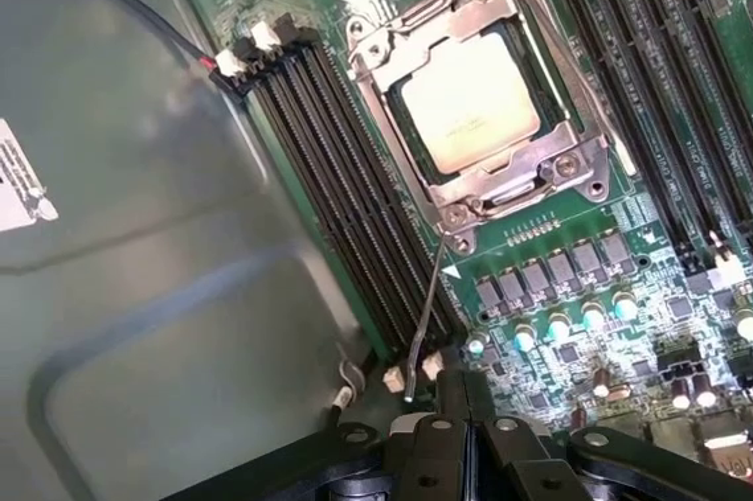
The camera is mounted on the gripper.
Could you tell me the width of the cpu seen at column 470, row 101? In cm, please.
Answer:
about 4.3 cm
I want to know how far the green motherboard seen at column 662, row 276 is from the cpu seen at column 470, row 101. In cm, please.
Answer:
about 9.7 cm
